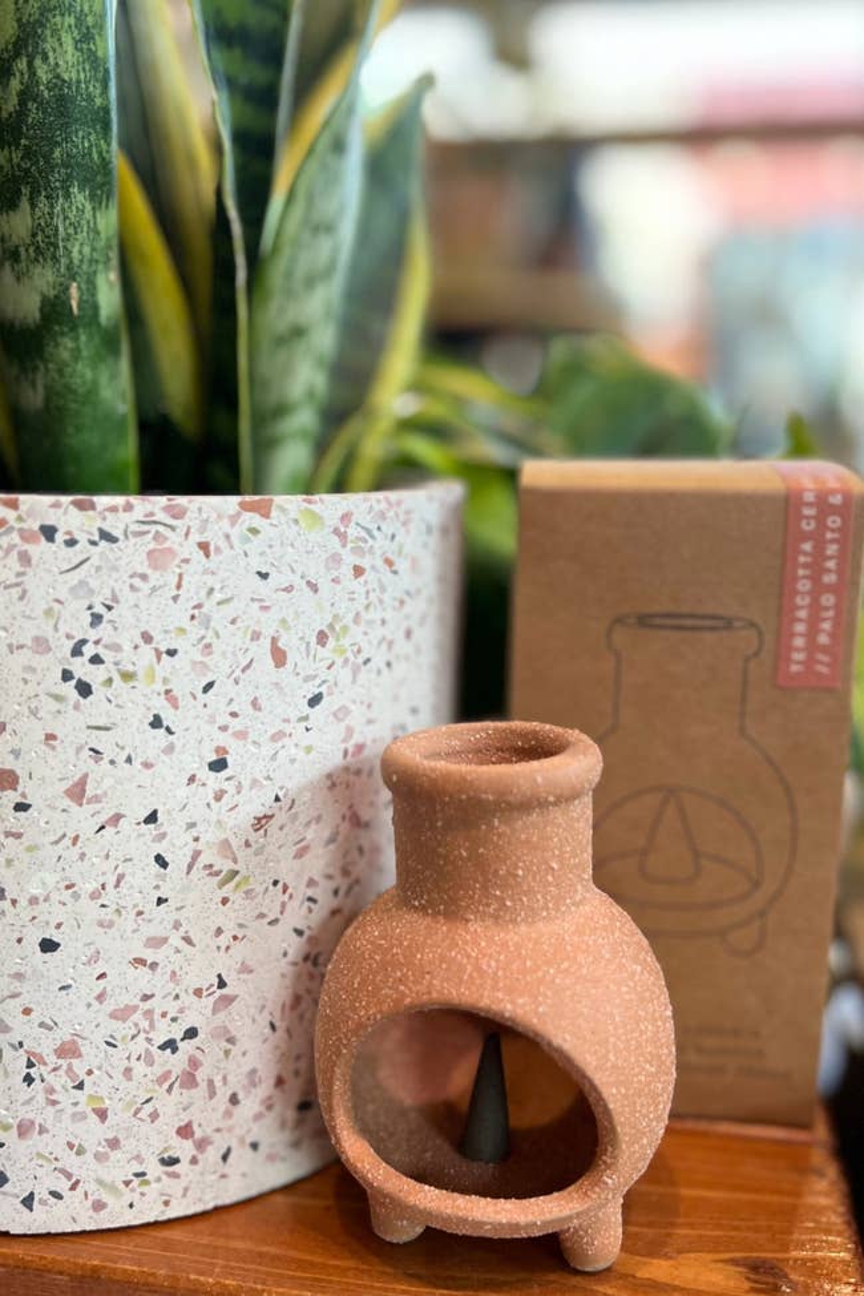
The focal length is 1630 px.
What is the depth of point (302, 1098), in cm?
37.5
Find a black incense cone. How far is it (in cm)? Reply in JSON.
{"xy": [488, 1109], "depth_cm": 36.8}
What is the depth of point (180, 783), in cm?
34.3
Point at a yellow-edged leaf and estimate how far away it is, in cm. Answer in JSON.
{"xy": [160, 306], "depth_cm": 37.8}
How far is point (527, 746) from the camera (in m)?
0.36
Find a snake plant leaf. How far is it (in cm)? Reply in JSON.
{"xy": [306, 294], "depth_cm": 37.5}
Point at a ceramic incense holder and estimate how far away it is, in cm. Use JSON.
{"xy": [496, 1006], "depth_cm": 32.3}
